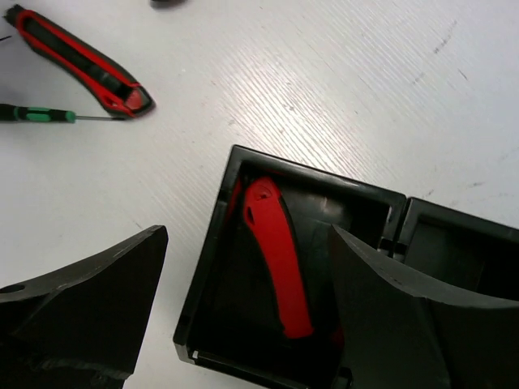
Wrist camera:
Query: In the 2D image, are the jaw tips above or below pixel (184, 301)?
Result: above
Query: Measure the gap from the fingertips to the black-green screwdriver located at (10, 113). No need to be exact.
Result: 28 centimetres
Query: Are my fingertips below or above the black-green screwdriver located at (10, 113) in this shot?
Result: below
